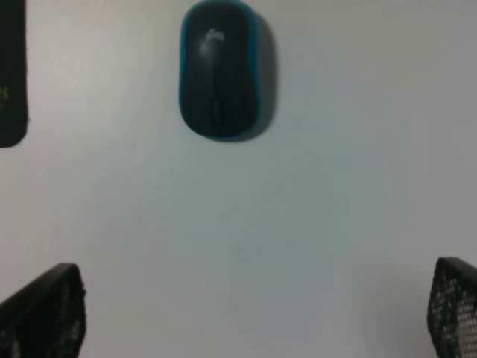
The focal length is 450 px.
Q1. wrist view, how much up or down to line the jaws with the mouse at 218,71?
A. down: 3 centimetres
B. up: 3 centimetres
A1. B.

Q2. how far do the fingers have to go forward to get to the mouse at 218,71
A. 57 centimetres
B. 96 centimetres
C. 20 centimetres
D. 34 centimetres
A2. C.

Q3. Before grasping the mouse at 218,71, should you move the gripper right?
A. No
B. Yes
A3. A.

